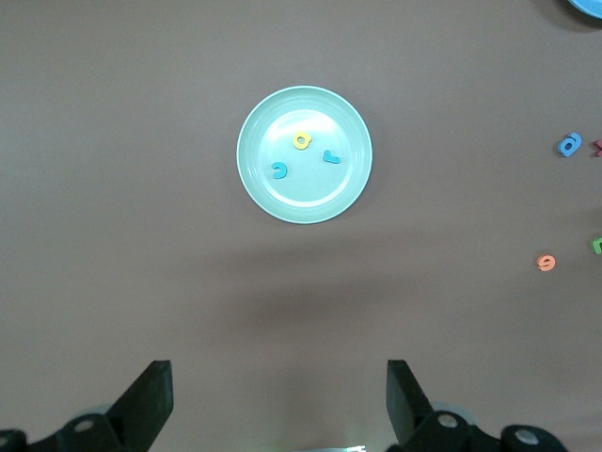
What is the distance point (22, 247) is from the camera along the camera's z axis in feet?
1.907

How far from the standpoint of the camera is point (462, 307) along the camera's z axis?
599mm

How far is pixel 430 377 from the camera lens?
623 millimetres

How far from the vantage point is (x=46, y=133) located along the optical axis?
0.548m

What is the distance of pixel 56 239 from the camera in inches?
22.79

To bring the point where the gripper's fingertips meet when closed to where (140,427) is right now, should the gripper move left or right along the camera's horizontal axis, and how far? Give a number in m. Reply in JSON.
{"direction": "left", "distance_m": 0.045}

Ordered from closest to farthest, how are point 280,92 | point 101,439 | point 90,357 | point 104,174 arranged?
point 101,439 → point 280,92 → point 104,174 → point 90,357

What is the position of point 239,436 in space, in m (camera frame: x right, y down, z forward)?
(-0.115, 0.367, 0.645)

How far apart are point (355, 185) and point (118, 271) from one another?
402mm

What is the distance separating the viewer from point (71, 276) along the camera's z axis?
59.0cm

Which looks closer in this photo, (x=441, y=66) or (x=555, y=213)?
(x=441, y=66)

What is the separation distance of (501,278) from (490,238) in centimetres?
7.0

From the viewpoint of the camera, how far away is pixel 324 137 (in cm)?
54.4

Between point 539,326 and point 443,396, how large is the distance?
20.1cm

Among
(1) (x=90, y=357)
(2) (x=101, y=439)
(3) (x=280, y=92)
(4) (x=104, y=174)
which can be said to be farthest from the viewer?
(1) (x=90, y=357)

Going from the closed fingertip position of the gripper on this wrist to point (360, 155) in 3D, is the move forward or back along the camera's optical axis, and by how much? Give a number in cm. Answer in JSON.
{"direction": "forward", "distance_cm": 37.5}

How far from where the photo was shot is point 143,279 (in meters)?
0.591

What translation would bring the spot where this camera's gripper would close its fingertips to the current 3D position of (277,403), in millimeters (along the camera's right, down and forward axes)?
(-35, 240, 468)

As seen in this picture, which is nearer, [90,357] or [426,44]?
[426,44]

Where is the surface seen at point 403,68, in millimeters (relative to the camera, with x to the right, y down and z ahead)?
(145, -237, 531)

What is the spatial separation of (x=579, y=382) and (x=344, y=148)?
57.2 centimetres

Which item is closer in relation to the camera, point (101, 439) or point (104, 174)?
point (101, 439)

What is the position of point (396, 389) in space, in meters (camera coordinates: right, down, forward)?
(0.034, 0.058, 0.133)

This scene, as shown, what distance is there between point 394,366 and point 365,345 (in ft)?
1.616

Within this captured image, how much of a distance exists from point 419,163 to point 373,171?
0.070 metres

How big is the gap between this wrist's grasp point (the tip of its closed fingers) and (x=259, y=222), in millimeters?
420

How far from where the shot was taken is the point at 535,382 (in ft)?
2.049
